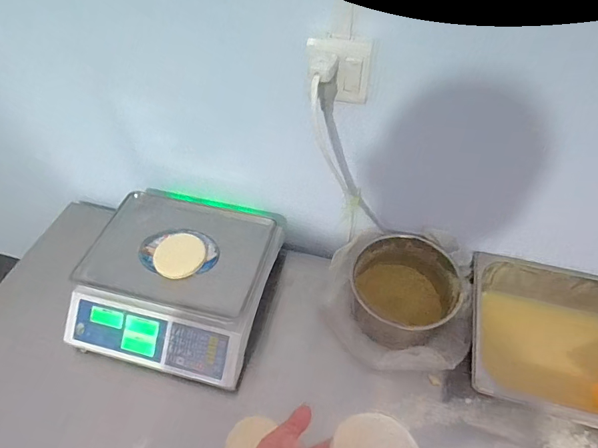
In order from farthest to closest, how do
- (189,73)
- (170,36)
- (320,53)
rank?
1. (189,73)
2. (170,36)
3. (320,53)

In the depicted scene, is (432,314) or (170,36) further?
(170,36)

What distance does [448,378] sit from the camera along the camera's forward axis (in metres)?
0.692

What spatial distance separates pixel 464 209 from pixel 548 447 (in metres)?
0.403

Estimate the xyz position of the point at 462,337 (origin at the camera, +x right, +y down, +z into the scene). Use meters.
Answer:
(0.292, 0.203, 0.707)

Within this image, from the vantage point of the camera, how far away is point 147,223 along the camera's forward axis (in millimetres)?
795

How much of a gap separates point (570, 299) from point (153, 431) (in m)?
0.804

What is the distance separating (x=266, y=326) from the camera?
89.7 cm

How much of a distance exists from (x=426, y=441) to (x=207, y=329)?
1.342ft

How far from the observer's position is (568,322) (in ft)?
2.512

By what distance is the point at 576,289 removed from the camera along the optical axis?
75.3 cm

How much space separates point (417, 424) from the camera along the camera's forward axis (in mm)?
662

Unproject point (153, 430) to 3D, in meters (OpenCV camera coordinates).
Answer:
(-0.243, 0.345, 0.661)

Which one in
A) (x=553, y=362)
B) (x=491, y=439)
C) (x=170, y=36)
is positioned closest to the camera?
(x=491, y=439)

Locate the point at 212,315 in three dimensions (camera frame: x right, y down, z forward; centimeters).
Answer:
(-15.1, 15.9, 68.9)

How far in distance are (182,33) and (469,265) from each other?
1636 mm

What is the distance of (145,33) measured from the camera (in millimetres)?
1926

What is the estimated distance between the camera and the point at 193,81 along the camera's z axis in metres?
1.905

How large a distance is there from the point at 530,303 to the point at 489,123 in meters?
0.403

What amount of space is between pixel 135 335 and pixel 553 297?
31.43 inches

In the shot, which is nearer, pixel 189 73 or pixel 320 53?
pixel 320 53

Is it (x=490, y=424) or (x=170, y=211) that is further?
(x=170, y=211)

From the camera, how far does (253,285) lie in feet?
2.330
